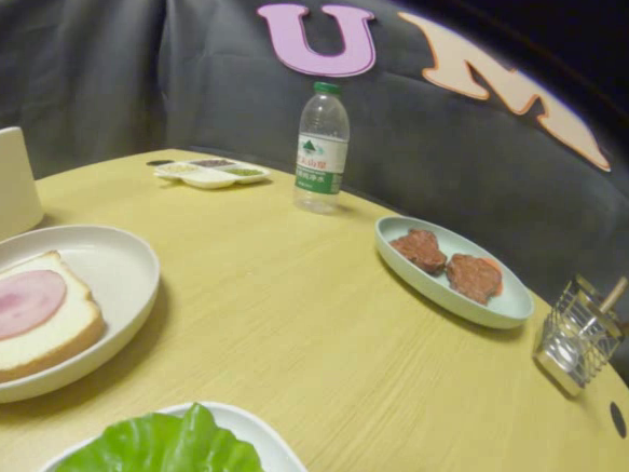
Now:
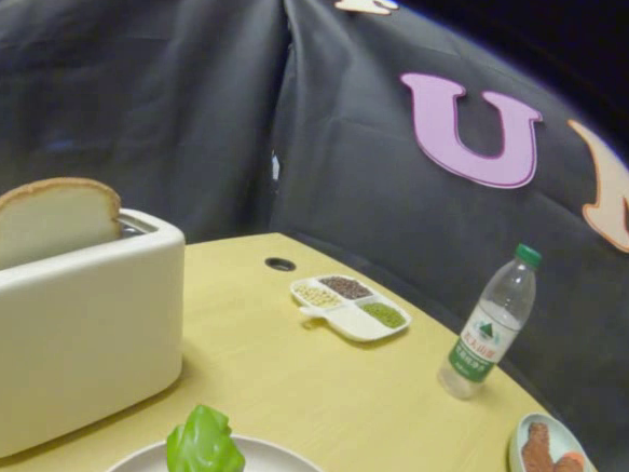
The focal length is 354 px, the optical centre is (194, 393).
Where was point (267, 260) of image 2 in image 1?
[149, 162]
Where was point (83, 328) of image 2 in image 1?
out of view
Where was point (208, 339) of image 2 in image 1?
[77, 207]
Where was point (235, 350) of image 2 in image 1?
[96, 208]
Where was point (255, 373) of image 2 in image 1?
[107, 216]
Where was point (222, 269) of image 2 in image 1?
[106, 173]
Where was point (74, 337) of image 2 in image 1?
out of view
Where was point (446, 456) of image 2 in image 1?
[290, 244]
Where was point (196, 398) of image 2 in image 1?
hidden
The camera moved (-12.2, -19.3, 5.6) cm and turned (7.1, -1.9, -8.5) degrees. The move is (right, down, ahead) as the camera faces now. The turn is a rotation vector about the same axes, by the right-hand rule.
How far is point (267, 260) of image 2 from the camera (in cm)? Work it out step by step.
Same point in image 1: (149, 162)
Lens distortion: too large to triangulate
Estimated depth: about 56.2 cm
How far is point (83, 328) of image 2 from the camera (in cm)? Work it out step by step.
Same point in image 1: out of view, so can't triangulate
Estimated depth: about 21.4 cm
